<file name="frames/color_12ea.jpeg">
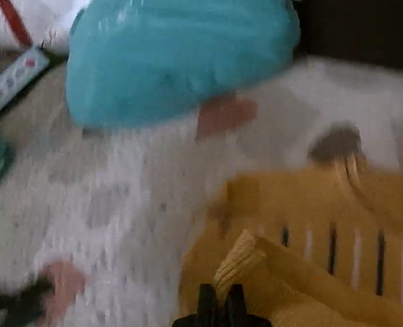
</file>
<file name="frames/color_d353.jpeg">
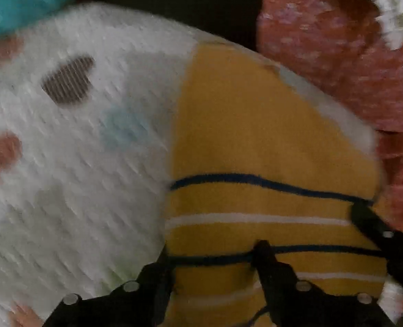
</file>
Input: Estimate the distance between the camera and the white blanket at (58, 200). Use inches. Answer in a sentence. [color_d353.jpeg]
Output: The white blanket at (58, 200) lies at roughly 6.4 inches from the camera.
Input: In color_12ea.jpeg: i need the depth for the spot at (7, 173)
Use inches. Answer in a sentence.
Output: From where the picture was taken, the spot at (7, 173) is about 18.5 inches away.
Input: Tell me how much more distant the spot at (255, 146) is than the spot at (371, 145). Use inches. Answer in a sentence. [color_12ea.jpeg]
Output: The offset in depth of the spot at (255, 146) relative to the spot at (371, 145) is 2.2 inches.
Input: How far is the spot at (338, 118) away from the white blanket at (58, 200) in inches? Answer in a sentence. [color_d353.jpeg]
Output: A straight line from the spot at (338, 118) to the white blanket at (58, 200) would be 20.7 inches long.
